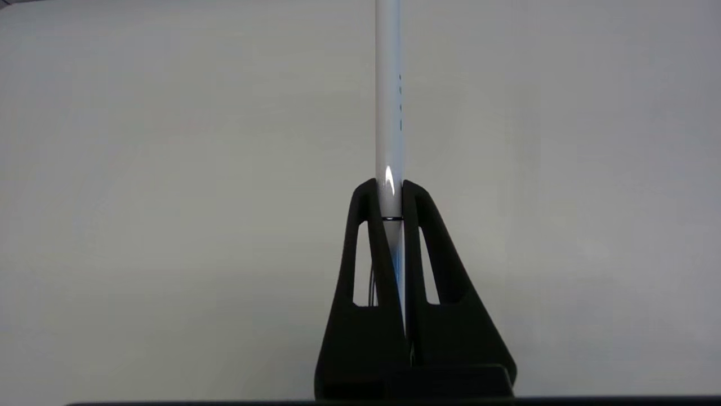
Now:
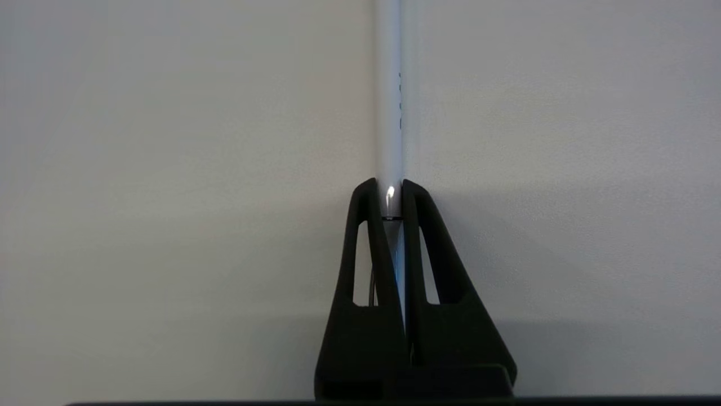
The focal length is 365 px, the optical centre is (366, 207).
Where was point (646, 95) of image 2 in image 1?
[554, 178]
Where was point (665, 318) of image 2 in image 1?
[562, 313]
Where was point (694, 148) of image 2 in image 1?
[579, 211]
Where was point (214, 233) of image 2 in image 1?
[270, 240]
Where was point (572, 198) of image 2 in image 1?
[510, 235]
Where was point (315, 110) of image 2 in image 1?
[351, 165]
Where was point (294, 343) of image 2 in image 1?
[321, 321]
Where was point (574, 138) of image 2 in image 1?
[512, 199]
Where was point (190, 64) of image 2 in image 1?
[265, 124]
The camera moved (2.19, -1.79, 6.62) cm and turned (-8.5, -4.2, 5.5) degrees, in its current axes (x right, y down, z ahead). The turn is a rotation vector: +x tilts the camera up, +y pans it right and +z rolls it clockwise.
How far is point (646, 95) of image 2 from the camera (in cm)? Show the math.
Same point in image 1: (554, 178)
Lens distortion: small
With the camera's turn undone = (554, 178) rotated by (8.5, 4.2, -5.5) degrees = (588, 99)
Shift in x = 588 - 646 = -58 px
Pixels from centre = 588 - 366 = 222 px
Depth = (focal length * move right - pixels from centre * move ahead) / shift = (365 * 2.19 - 222 * 6.62) / (-58) = (799.35 - 1469.64) / (-58) = -670.29 / (-58) = 11.6 cm
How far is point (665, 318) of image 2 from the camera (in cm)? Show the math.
Same point in image 1: (562, 313)
Lens distortion: small
With the camera's turn undone = (562, 313) rotated by (8.5, 4.2, -5.5) degrees = (599, 239)
Shift in y = 239 - 318 = -79 px
Pixels from centre = 239 - 207 = 32 px
Depth = (focal length * move down - pixels from centre * move ahead) / shift = (365 * (-1.79) - 32 * 6.62) / (-79) = (-653.35 - 211.84) / (-79) = -865.19 / (-79) = 11.0 cm
